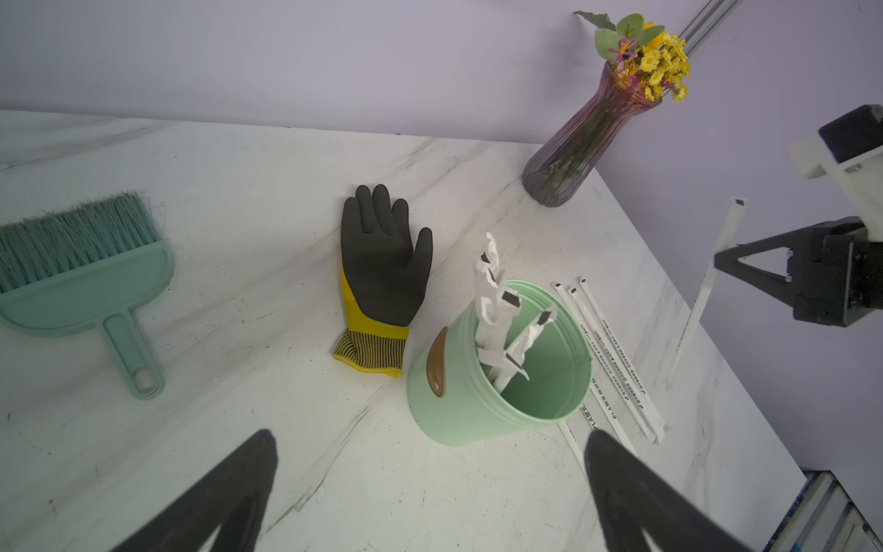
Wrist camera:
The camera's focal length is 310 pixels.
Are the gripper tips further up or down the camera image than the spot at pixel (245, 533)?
up

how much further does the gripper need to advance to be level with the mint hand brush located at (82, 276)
18.0 cm

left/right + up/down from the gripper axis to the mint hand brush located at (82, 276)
left by 31.1 cm, then down by 3.9 cm

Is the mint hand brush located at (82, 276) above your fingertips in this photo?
yes

